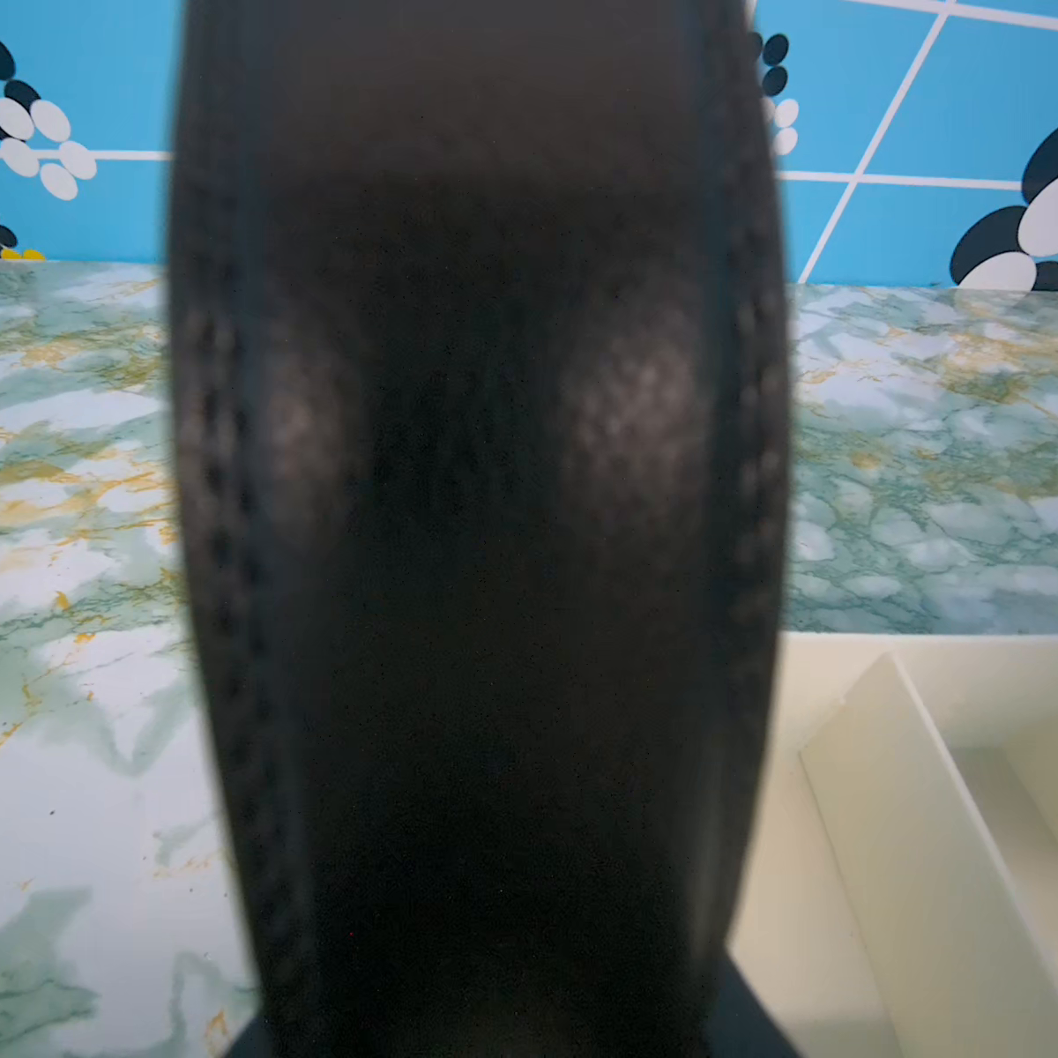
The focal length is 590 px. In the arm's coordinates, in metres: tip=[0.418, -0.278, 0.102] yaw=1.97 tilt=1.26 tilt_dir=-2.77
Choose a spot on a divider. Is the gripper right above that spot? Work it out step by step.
Divider: pixel (974, 994)
Spot straight below the gripper: (472, 959)
Gap right in the image ~ 0.109 m
Gap up in the image ~ -0.011 m
Image right, in the arm's axes = (cos(yaw), sin(yaw)) = (cos(1.97), sin(1.97)) = (-0.389, 0.921)
Image up, in the arm's axes = (-sin(yaw), cos(yaw)) = (-0.921, -0.389)
Move = gap right * image right + gap up * image up = 0.109 * (-0.389, 0.921) + (-0.011) * (-0.921, -0.389) = (-0.032, 0.105) m
Target = tip + move = (0.418, -0.278) + (-0.032, 0.105) = (0.386, -0.173) m
Distance to move = sqrt((-0.032)**2 + 0.105**2) = 0.110 m
Lined up (within 0.02 m)? 0.110 >= 0.02, so no
